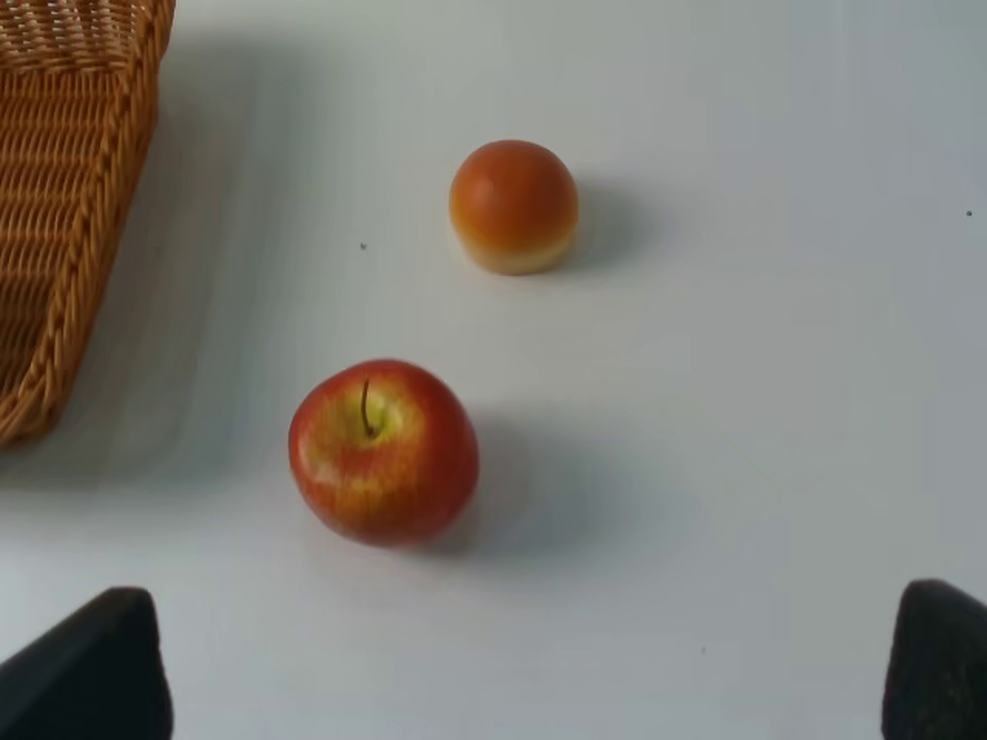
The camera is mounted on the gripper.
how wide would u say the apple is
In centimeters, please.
Just about 7.4 centimeters.
